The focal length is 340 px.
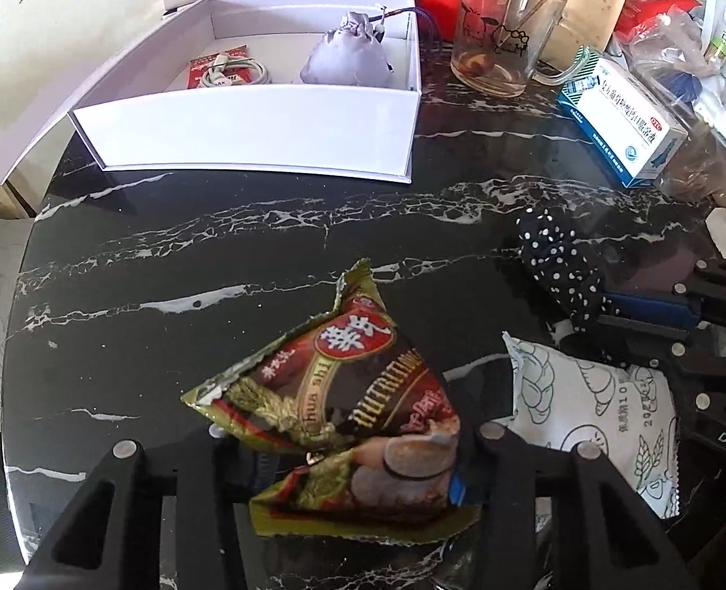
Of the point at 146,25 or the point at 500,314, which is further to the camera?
the point at 146,25

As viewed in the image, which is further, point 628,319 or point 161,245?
point 161,245

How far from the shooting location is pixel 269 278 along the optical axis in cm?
15.9

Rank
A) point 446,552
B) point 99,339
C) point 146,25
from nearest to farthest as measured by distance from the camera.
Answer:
point 446,552
point 99,339
point 146,25

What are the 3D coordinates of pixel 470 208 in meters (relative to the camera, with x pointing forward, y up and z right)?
(0.184, 0.049, 0.062)

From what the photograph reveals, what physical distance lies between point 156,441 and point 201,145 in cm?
16.4

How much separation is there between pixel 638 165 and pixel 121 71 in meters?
0.417

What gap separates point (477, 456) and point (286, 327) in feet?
0.330

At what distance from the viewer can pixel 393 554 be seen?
108mm

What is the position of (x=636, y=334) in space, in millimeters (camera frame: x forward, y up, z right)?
(114, -20, 123)

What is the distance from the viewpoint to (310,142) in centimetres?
16.7

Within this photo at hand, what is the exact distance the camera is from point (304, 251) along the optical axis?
0.166 meters

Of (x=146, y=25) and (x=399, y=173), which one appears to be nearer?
(x=399, y=173)

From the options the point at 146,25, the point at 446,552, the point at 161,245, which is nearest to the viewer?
the point at 446,552

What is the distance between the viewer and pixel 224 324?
0.483ft

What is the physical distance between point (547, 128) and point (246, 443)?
0.987 ft

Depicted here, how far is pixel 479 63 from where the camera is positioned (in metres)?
0.216

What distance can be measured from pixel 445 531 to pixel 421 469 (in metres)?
0.022

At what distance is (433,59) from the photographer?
26.6 cm

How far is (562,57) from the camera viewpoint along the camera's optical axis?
27.2cm

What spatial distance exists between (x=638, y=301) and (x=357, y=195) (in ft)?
0.530

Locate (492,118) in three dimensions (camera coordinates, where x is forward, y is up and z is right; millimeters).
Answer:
(227, 139, 104)

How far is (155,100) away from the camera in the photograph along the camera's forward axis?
0.137 meters
